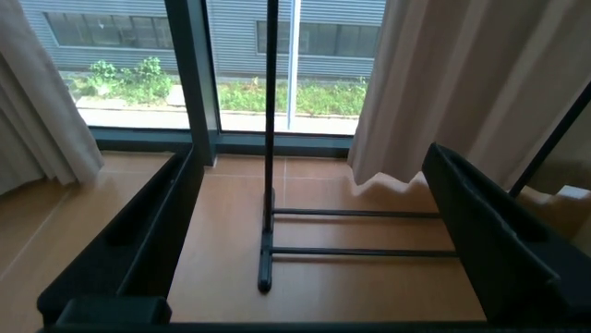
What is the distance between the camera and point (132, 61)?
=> It's 43.0 in away.
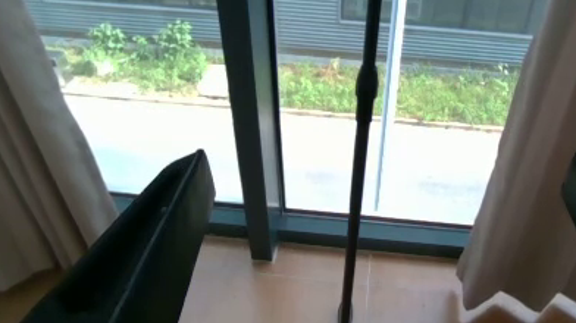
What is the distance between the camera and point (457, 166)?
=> It's 51.5 in away.
